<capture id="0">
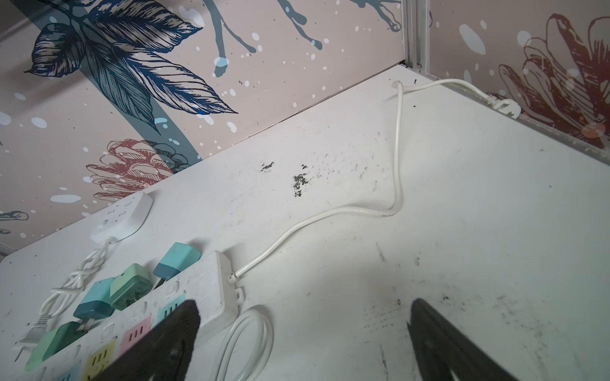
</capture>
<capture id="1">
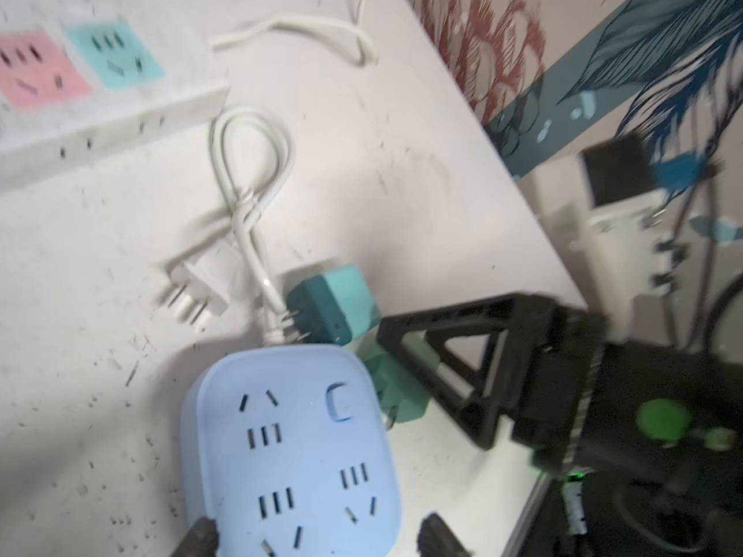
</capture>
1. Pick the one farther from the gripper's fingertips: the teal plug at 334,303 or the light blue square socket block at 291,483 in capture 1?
teal plug
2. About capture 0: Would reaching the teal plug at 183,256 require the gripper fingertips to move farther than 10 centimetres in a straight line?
Yep
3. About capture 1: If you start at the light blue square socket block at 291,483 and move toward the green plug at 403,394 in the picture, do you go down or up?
up
